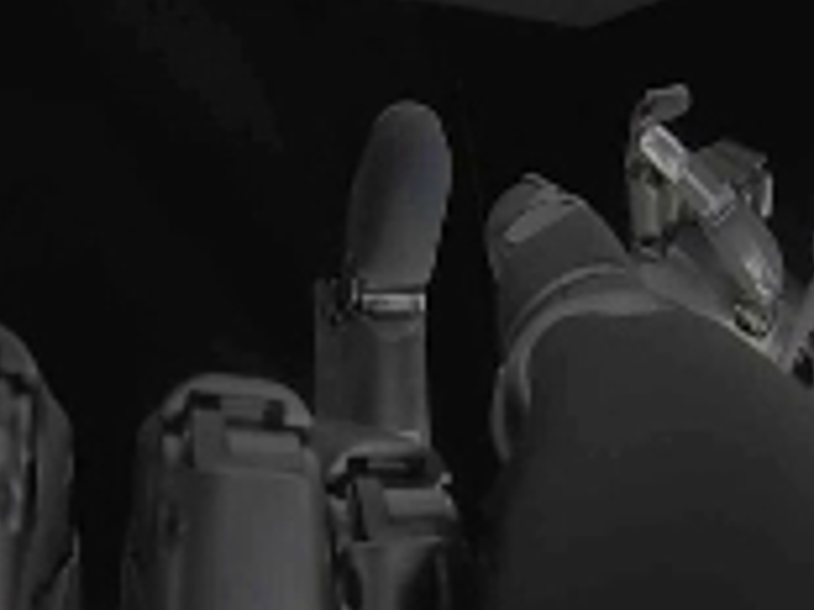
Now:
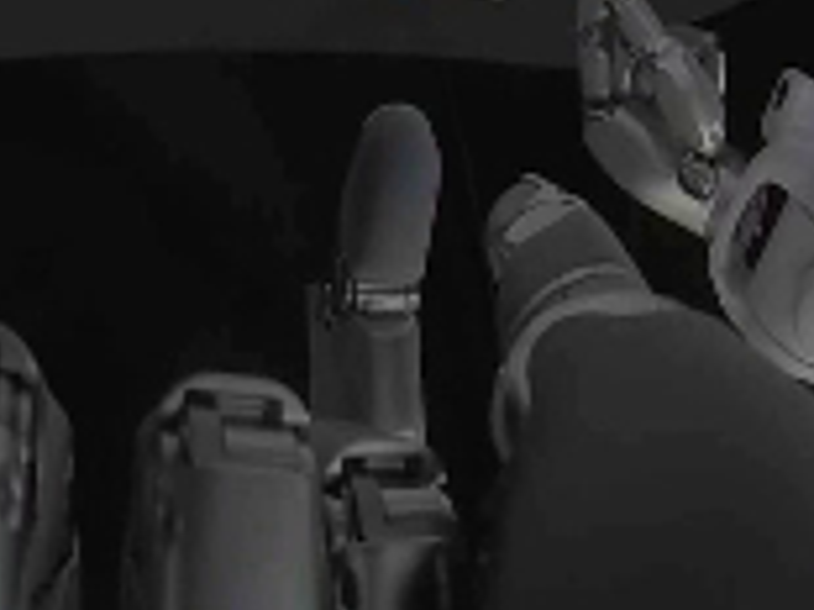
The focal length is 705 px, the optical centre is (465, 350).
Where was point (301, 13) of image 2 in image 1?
out of view
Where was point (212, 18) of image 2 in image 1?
out of view
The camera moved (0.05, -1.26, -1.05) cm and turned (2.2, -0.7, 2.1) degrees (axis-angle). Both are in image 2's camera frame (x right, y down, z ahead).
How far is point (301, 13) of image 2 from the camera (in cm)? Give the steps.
In image 1: out of view, so can't triangulate
Depth by eye ≈ 43.7 cm
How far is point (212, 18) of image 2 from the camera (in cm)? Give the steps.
In image 1: out of view, so can't triangulate
Depth by eye ≈ 39.3 cm
